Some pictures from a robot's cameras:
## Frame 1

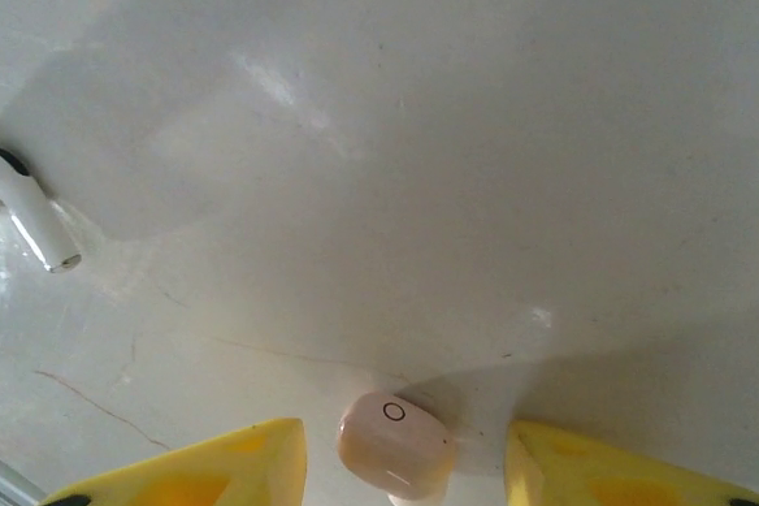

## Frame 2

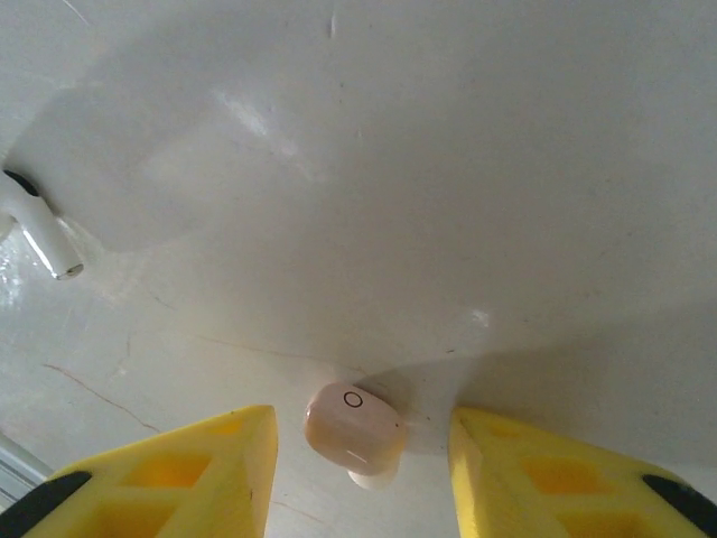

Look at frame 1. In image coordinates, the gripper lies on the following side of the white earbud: right.
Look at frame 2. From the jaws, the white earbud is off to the left as seen in the photo.
